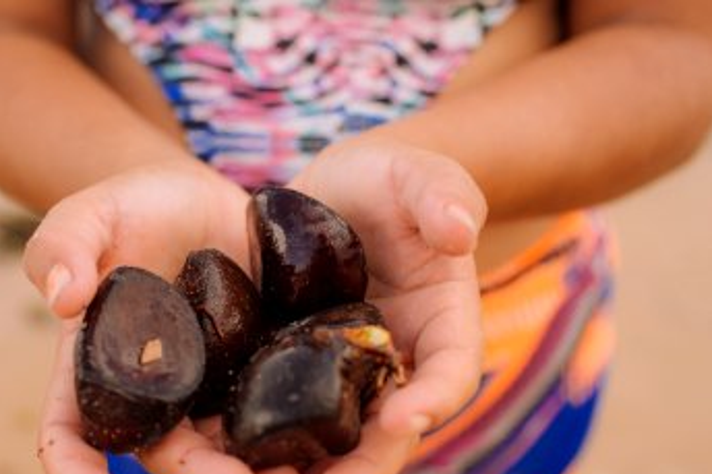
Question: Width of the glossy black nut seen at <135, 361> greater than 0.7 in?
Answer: yes

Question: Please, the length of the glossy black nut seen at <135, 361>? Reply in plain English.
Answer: Taking its longest dimension, the glossy black nut seen at <135, 361> measures about 1.8 in.

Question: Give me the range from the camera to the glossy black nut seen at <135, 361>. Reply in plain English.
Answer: Looking through the camera, the glossy black nut seen at <135, 361> is about 15.1 in away.

